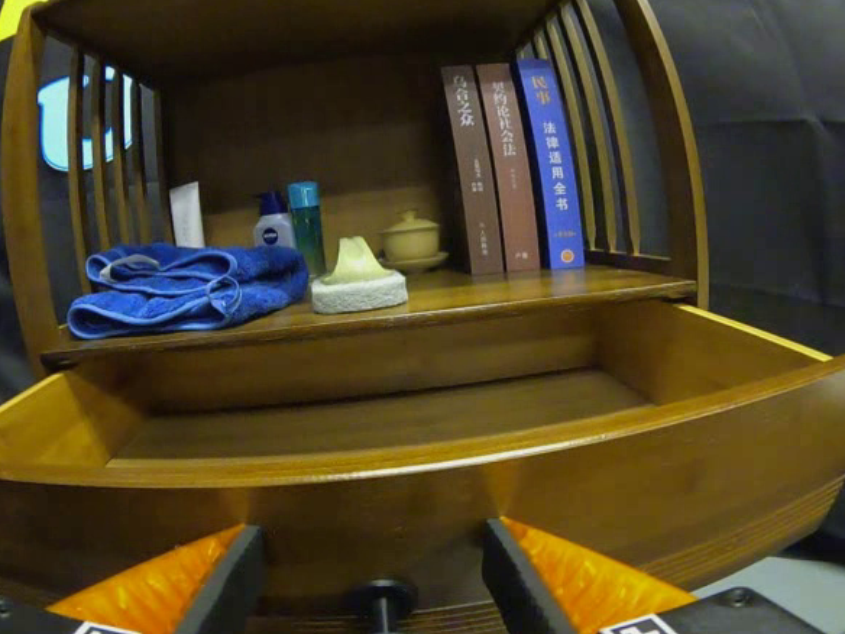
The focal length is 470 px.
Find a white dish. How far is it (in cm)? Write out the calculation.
Position in the image: (358, 282)
Edges: (317, 278), (395, 270)
Size in the image = sqrt((395 - 317)^2 + (278 - 270)^2) = 78 px
Actual size: about 6.1 cm
Depth = focal length * actual size / size in the image = 470 * 6.1 / 78 = 36.8 cm
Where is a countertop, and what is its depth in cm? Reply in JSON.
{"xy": [533, 297], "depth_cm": 32.7}
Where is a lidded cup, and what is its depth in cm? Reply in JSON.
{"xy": [411, 239], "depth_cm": 54.4}
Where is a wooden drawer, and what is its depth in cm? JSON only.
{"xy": [449, 479], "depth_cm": 13.4}
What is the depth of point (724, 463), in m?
0.14
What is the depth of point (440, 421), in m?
0.40
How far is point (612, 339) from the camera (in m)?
0.42
